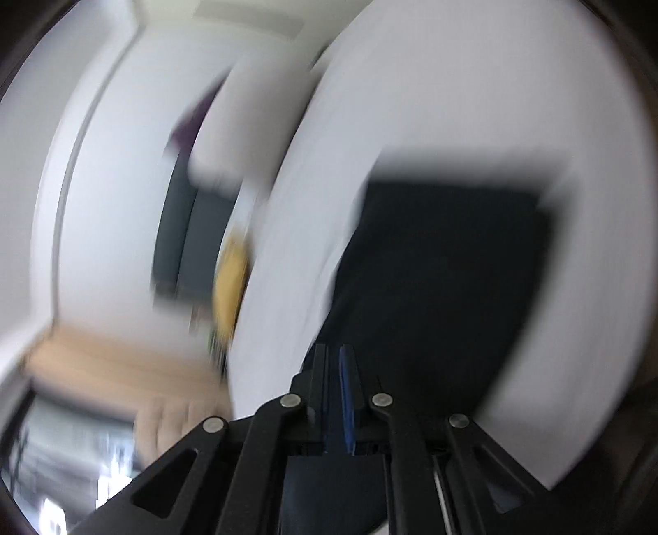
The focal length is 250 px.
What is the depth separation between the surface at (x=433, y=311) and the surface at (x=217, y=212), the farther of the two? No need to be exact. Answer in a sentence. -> It's 64 inches deeper.
